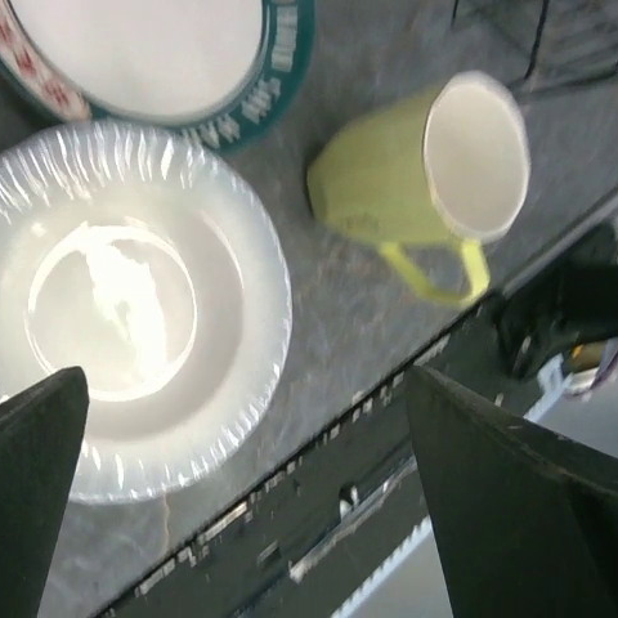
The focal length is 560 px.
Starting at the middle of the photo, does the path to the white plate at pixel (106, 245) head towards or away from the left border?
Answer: Towards
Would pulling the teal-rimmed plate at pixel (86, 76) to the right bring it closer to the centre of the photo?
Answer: Yes
